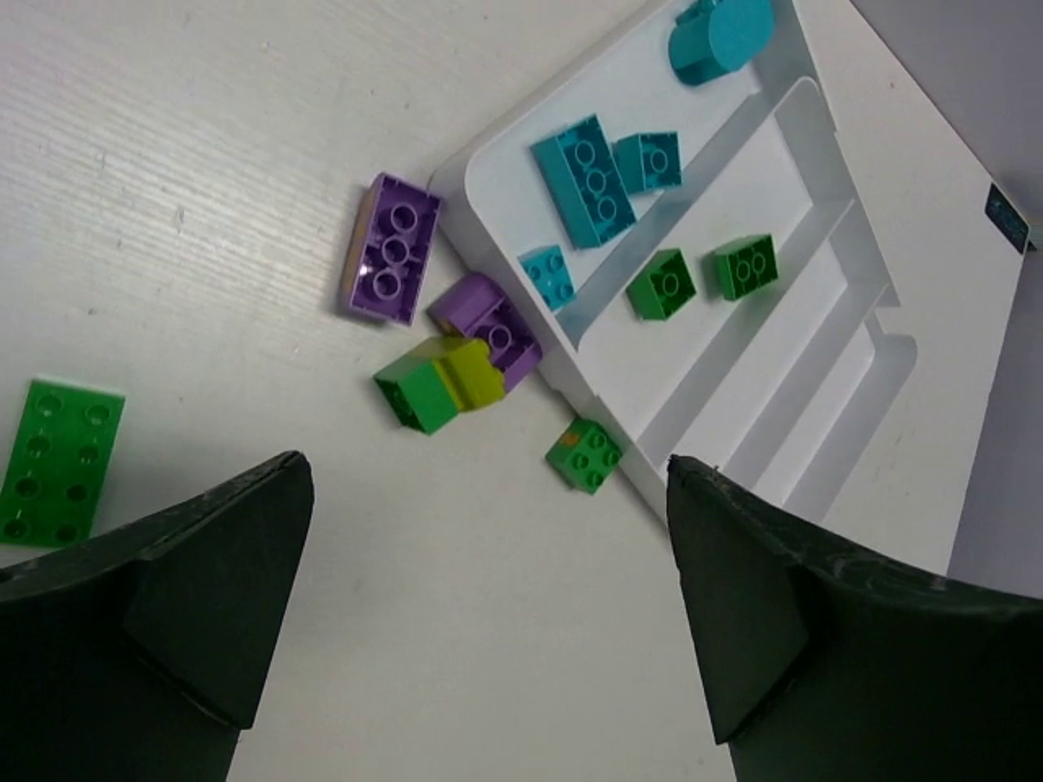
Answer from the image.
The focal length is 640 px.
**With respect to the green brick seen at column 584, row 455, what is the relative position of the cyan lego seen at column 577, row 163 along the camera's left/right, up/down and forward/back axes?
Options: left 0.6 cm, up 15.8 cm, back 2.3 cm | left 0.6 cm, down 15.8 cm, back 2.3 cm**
left 0.6 cm, up 15.8 cm, back 2.3 cm

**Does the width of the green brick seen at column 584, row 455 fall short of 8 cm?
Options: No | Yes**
Yes

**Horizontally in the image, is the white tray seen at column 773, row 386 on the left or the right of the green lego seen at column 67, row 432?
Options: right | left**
right

